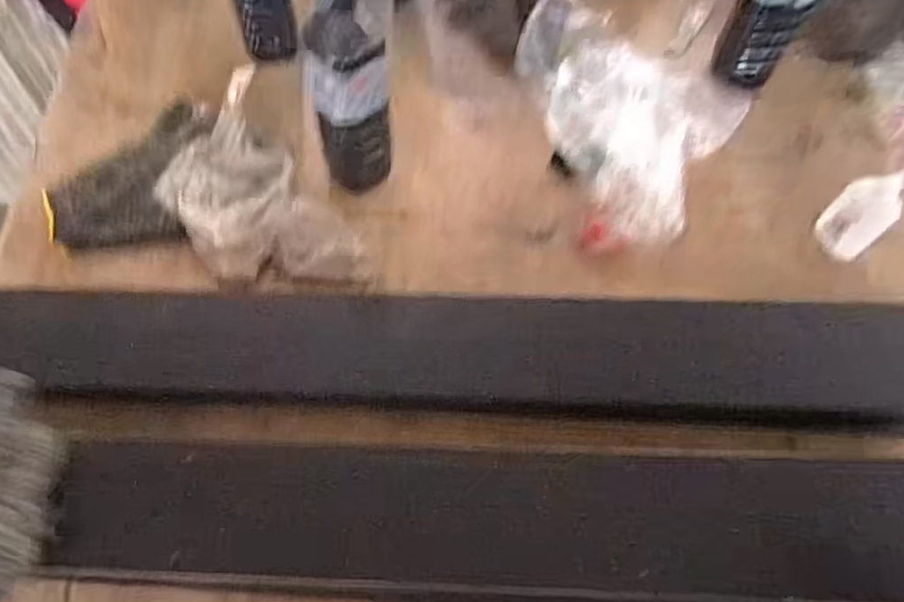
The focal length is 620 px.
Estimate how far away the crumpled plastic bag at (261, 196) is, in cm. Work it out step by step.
Edges: (233, 71), (363, 283)
Actual size ~ 24.0 cm
Size in the image = sqrt((363 - 233)**2 + (283 - 71)**2) = 249 px
Depth = focal length * actual size / size in the image = 620 * 24.0 / 249 = 59.8 cm
